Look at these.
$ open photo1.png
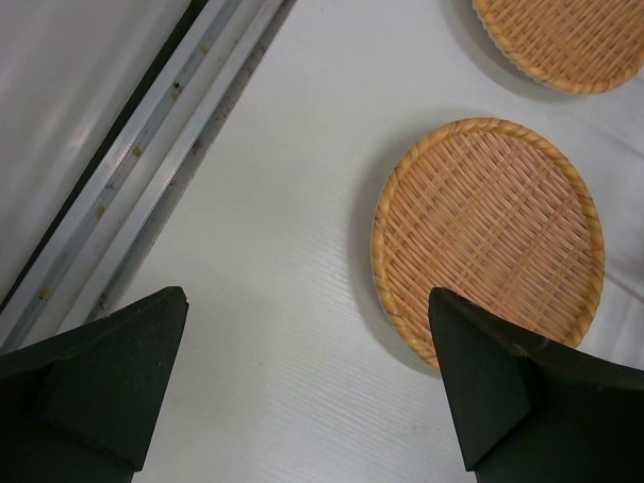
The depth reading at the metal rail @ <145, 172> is 271 mm.
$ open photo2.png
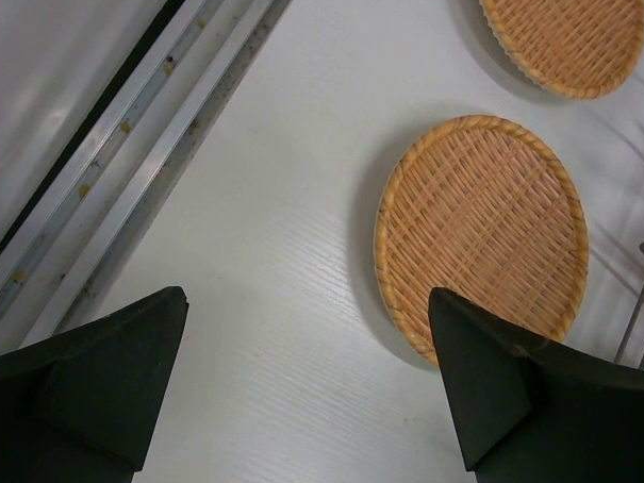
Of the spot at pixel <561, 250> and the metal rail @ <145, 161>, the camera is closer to the metal rail @ <145, 161>.
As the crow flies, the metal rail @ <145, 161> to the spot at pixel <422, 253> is 176 mm.
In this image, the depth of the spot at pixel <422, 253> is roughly 261 mm.
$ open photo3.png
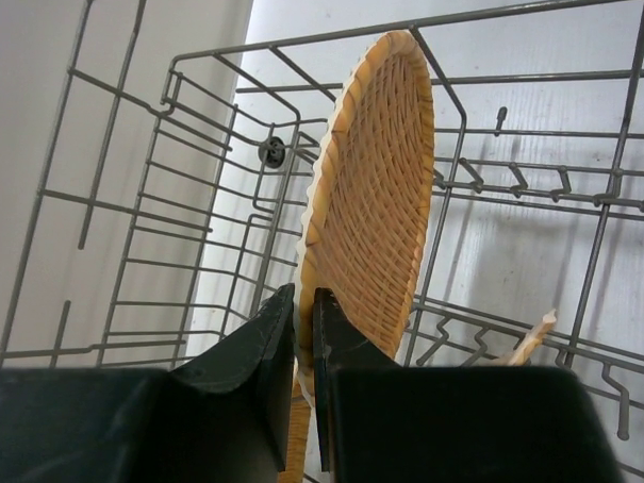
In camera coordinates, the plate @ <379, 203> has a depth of 213 mm.
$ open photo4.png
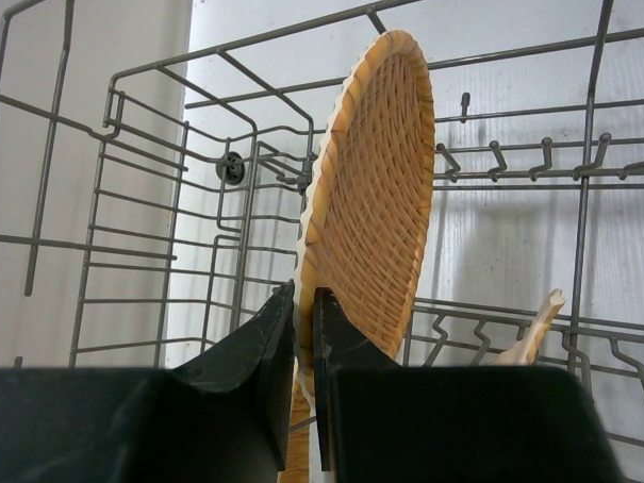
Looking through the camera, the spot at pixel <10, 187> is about 388 mm away.
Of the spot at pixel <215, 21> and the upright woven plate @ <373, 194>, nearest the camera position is the upright woven plate @ <373, 194>.
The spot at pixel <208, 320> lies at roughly 420 mm from the camera.
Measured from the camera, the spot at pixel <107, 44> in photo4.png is 481 mm away.
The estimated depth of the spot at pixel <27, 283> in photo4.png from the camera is 284 mm.
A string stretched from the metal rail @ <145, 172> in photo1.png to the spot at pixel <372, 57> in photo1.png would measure 169 mm.
